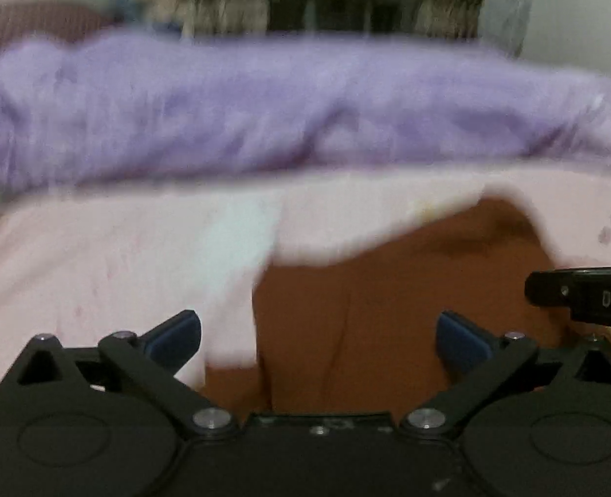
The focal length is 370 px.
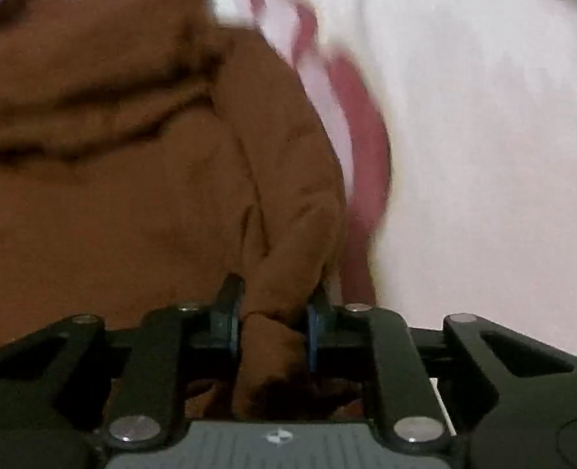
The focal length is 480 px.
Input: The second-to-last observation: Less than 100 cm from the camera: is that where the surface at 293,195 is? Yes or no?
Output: Yes
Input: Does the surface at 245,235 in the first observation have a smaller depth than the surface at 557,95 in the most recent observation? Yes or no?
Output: No
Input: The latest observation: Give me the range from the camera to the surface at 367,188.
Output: ~23.9 cm
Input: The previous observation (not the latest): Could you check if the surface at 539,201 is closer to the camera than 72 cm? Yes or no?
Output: Yes
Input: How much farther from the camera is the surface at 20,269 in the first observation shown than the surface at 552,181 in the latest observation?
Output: 11.2 cm
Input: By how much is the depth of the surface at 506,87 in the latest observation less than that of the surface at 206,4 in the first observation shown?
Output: 150.9 cm
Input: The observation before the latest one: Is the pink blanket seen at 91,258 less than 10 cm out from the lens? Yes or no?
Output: No
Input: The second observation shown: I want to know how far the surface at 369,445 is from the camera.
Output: ~5.8 cm
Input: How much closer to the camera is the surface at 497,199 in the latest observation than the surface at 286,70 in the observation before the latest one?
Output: 46.2 cm
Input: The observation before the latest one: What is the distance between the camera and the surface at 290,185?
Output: ~46.6 cm
